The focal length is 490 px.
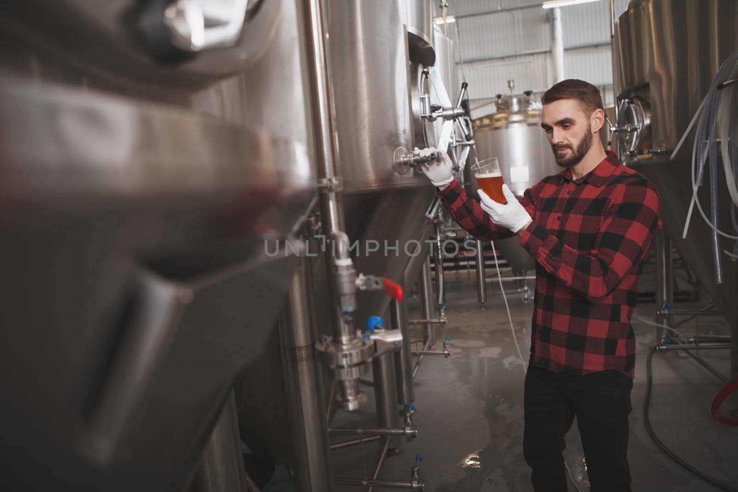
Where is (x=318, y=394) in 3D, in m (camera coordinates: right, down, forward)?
(-0.11, 0.33, 1.09)

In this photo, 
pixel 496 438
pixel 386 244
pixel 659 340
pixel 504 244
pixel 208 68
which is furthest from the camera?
pixel 504 244

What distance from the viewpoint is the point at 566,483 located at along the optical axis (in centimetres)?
138

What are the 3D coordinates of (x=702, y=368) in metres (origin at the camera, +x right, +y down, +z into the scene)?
(1.85, 0.68, 2.73)

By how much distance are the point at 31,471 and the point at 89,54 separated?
275 mm

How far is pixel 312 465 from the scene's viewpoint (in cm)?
111

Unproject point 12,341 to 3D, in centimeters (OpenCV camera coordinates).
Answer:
(-19, 5, 26)

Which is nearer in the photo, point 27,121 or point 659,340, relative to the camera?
point 27,121

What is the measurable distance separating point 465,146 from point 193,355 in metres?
2.32

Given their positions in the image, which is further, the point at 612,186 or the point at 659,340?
the point at 659,340

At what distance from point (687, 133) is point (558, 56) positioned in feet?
22.9

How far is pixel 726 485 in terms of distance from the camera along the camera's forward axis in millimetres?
1647

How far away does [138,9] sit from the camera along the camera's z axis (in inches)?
14.1

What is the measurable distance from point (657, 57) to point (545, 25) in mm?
7019

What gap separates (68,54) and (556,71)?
28.5ft

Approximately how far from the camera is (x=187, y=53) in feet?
1.27

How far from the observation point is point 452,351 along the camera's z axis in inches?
132

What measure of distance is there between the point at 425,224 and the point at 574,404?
3.09ft

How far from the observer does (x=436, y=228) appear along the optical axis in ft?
9.28

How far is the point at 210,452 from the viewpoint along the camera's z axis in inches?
35.1

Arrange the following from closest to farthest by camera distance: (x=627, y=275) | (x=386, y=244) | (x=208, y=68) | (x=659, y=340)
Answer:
(x=208, y=68)
(x=627, y=275)
(x=386, y=244)
(x=659, y=340)

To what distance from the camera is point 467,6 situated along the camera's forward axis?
323 inches

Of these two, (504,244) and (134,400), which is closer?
(134,400)
